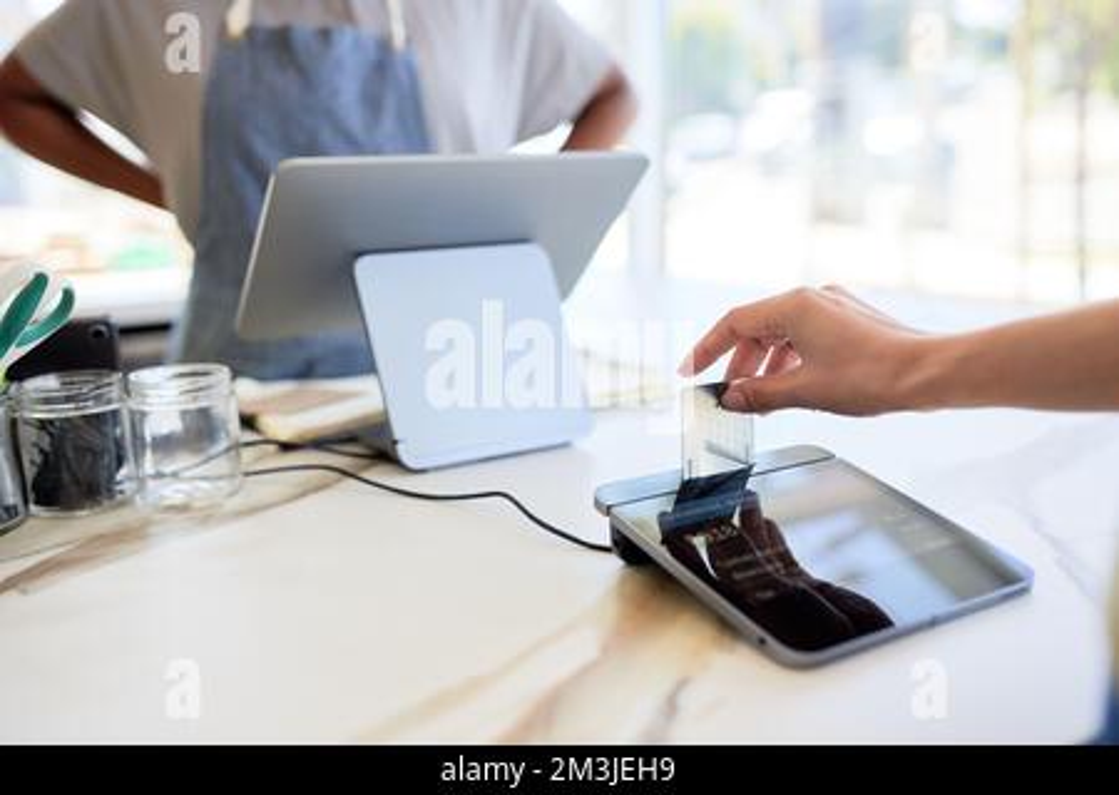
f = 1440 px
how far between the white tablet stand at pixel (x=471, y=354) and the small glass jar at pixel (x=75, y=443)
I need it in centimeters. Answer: 31.5
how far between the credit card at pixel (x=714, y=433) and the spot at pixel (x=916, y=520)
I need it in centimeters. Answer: 14.5
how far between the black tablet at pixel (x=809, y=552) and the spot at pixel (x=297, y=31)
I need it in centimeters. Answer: 82.4
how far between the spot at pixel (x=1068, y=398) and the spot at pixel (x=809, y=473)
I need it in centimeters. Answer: 22.5
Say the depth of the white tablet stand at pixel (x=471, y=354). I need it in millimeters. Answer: 1174
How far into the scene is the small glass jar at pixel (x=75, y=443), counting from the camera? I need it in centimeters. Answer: 104.5
